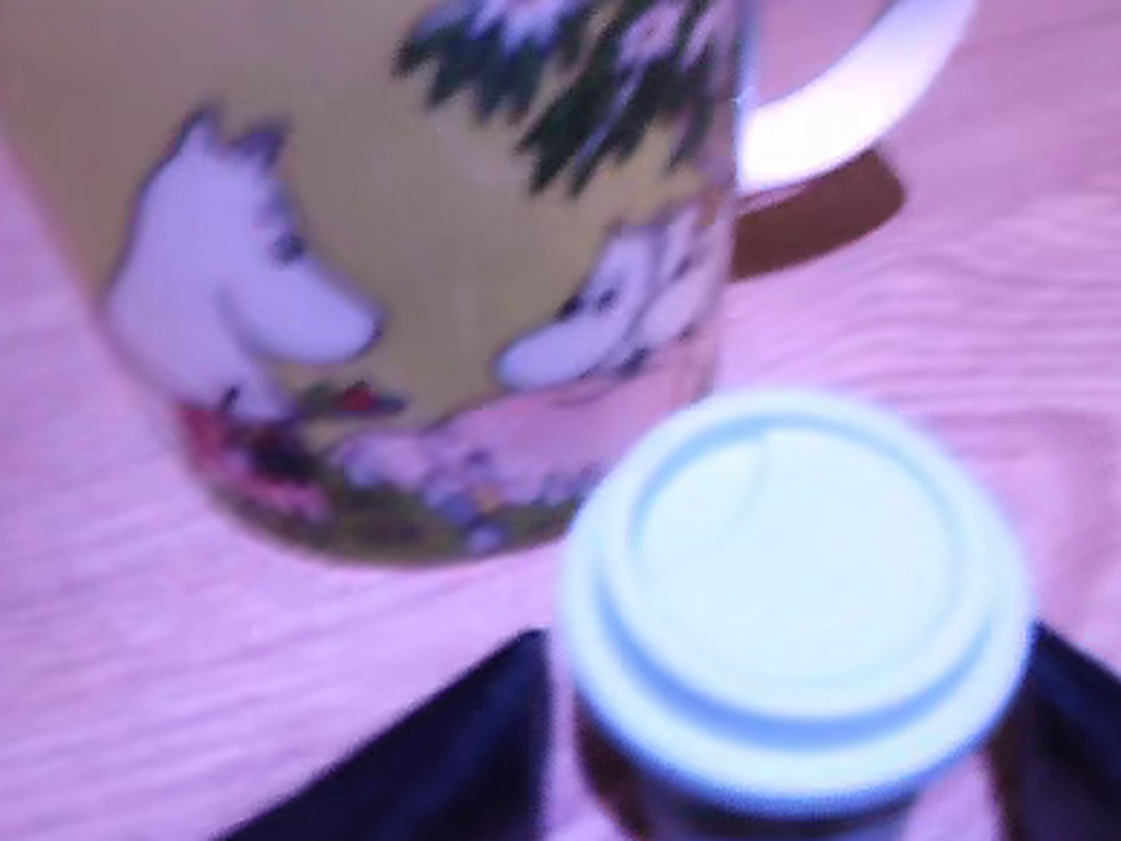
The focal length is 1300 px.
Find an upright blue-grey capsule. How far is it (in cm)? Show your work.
Pixel: (793, 628)
Edges: (601, 486), (939, 776)
Span in pixels = √((939 - 601)² + (776 - 486)²) = 445 px
Actual span ≈ 3.3 cm
Distance from the camera = focal length · actual span / span in pixels = 1300 · 3.3 / 445 = 9.6 cm
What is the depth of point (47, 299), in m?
0.179
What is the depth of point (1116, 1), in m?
0.241
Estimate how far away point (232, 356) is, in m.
0.121
